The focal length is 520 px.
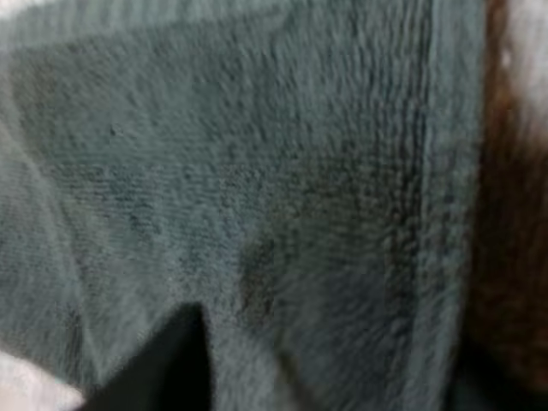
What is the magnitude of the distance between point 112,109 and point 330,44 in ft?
0.259

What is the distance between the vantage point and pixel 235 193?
0.444 ft

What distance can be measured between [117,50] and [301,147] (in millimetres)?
64

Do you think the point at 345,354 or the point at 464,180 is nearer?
the point at 464,180

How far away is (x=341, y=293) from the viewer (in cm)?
12.4

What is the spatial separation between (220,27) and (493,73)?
0.063 metres

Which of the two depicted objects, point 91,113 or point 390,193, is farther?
point 91,113

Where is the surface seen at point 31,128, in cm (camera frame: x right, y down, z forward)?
(-8.9, -3.0, 18.7)

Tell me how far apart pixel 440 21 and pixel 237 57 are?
0.158ft

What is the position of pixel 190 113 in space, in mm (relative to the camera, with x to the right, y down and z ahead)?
(-23, -26, 136)

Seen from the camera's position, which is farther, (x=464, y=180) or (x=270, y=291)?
(x=270, y=291)

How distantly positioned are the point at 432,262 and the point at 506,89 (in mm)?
35

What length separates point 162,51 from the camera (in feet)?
0.444

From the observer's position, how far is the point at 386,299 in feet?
0.376

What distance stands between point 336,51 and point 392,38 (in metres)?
0.012

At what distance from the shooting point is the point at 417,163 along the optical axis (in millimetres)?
100

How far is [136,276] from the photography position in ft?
0.586

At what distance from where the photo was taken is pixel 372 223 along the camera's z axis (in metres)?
0.112

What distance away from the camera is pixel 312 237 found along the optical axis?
12.4 centimetres

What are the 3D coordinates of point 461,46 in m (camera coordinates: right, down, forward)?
(0.031, -0.029, 0.091)

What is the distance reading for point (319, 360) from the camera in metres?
0.133
